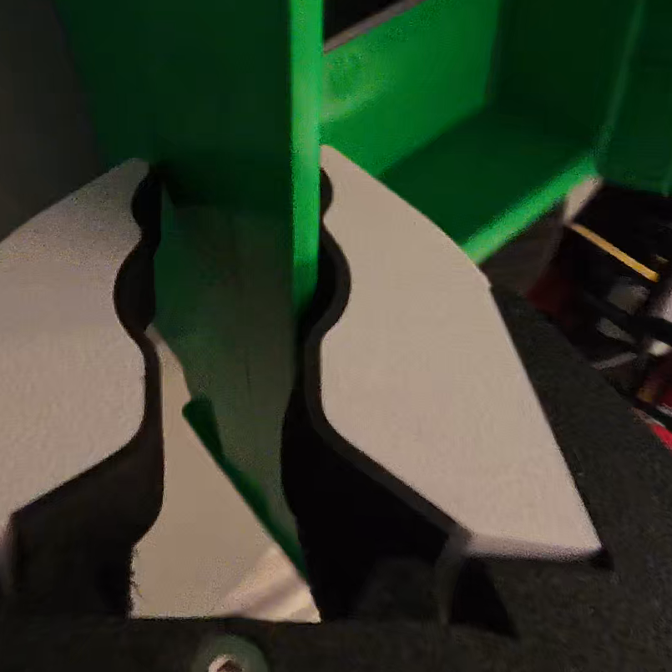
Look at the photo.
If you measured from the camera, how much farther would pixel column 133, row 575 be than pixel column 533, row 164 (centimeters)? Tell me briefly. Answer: 6.5 centimeters farther.
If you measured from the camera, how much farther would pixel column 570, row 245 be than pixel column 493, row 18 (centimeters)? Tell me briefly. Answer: 199.4 centimeters farther.
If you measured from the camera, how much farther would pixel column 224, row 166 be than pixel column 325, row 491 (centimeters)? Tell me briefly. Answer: 2.5 centimeters farther.
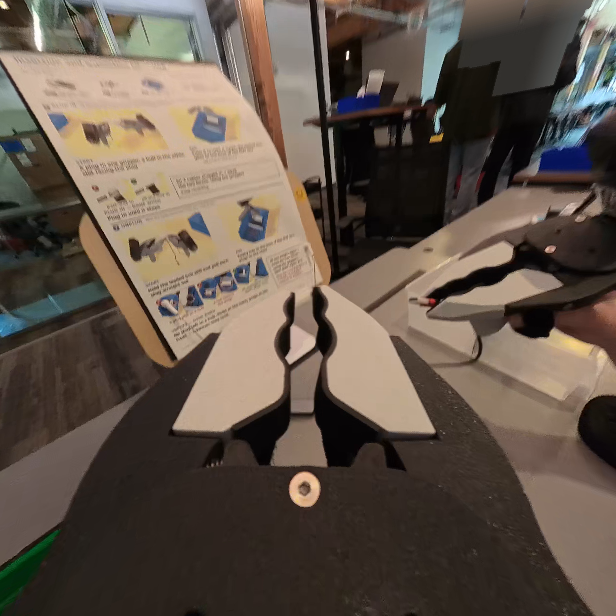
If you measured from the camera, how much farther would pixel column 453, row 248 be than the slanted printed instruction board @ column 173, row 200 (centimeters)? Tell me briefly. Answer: 61.1 centimeters farther.
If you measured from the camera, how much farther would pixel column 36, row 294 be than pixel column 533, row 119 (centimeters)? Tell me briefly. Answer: 60.3 centimeters farther.
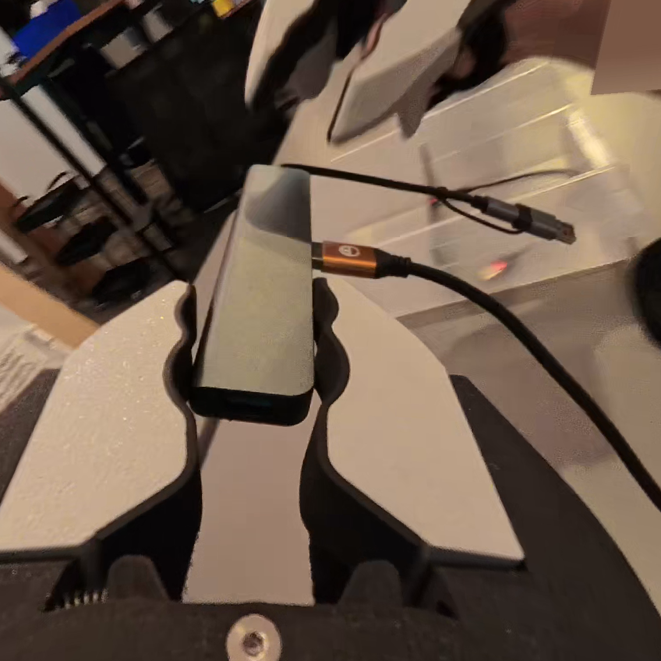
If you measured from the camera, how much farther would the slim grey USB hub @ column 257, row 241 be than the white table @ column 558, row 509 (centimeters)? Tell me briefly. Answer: 7.5 centimeters farther.
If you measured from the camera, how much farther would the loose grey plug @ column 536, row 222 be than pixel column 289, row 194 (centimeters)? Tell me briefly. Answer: 10.7 centimeters farther.
